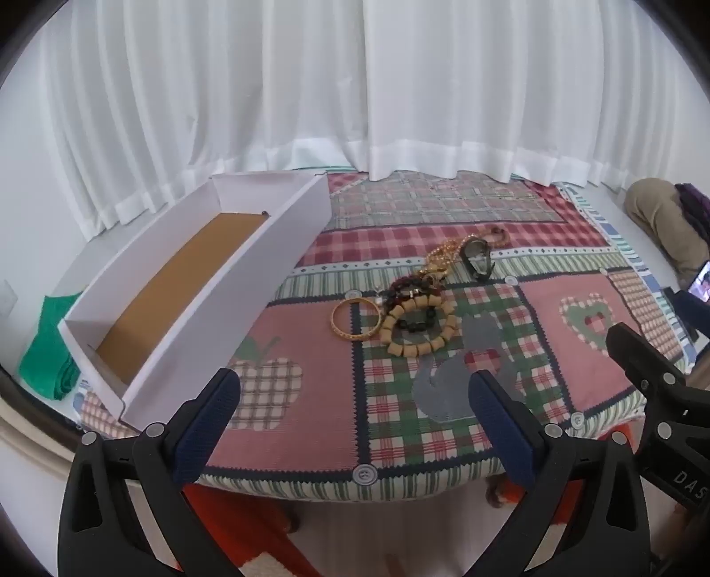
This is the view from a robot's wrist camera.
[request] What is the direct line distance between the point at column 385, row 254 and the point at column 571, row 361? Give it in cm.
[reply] It comes to 32.1 centimeters.
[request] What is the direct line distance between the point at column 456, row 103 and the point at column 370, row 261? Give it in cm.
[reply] It comes to 45.0 centimeters.
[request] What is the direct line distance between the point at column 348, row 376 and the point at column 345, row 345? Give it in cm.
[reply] It comes to 4.1 centimeters.
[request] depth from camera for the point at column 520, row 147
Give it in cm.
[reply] The camera is 56.5 centimeters from the point at column 520, row 147.
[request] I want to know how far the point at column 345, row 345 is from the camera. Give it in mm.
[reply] The camera is 320 millimeters from the point at column 345, row 345.
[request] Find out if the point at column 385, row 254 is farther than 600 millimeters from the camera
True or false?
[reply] false
